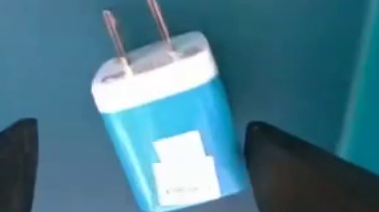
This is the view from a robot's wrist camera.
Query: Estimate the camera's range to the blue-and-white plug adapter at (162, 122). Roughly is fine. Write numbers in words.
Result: Ninety-nine millimetres
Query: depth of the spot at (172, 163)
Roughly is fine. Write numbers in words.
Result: One hundred three millimetres
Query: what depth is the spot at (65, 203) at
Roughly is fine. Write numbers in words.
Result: One hundred fifty millimetres
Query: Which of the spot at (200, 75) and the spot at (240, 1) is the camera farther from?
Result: The spot at (240, 1)
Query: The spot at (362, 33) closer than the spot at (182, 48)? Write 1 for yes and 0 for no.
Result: 0
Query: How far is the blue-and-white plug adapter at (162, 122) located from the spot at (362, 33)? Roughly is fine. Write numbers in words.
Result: Sixty-nine millimetres
